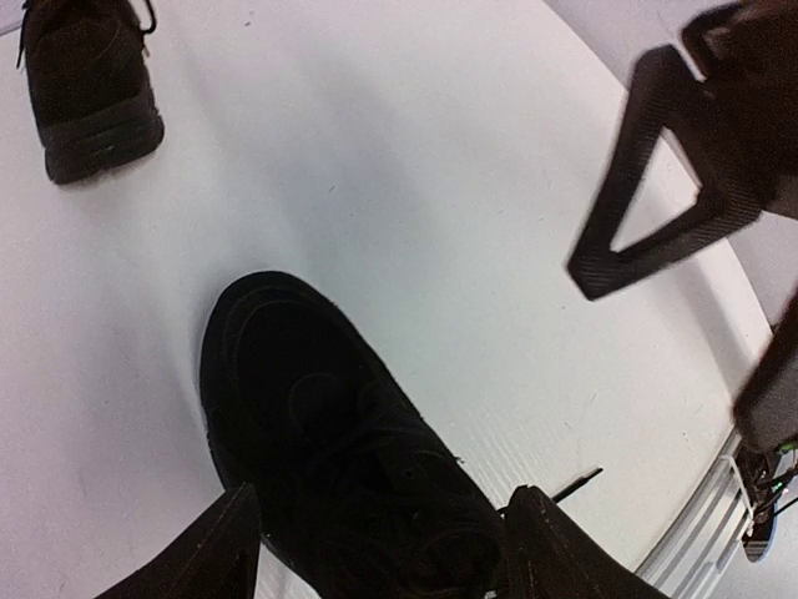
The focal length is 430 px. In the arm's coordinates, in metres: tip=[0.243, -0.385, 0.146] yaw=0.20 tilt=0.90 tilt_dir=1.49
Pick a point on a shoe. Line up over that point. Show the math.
Shoe: at (338, 451)
Where the gripper would land: (331, 490)
Gap right in the image ~ 0.002 m
Gap up in the image ~ 0.017 m
Image right, in the arm's axes = (cos(yaw), sin(yaw)) = (cos(0.20), sin(0.20)) = (0.980, 0.199)
Image up, in the arm's axes = (-sin(yaw), cos(yaw)) = (-0.199, 0.980)
Move = gap right * image right + gap up * image up = 0.002 * (0.980, 0.199) + 0.017 * (-0.199, 0.980) = (-0.001, 0.017) m
Goal = tip + move = (0.243, -0.385) + (-0.001, 0.017) = (0.242, -0.368) m
Length of the move = sqrt((-0.001)**2 + 0.017**2) = 0.017 m
Lined up before the move (within 0.02 m)? 0.017 < 0.02, so yes
